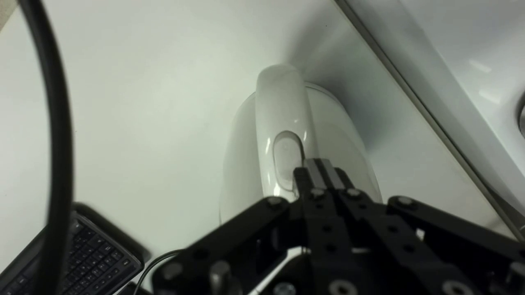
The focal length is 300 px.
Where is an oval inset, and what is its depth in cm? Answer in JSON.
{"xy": [286, 157], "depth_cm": 16.7}
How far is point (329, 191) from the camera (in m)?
0.14
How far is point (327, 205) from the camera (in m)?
0.12
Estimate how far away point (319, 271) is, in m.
0.08
